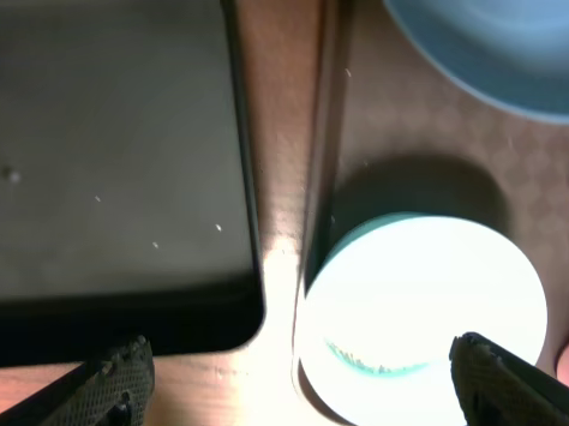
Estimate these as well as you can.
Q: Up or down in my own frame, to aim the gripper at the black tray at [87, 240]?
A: down
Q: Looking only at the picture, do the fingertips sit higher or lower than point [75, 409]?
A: higher
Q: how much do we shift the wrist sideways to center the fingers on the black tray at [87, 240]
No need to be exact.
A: left 0.12 m
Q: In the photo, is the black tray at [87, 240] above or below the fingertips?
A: above
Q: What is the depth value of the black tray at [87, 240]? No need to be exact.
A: 0.22 m
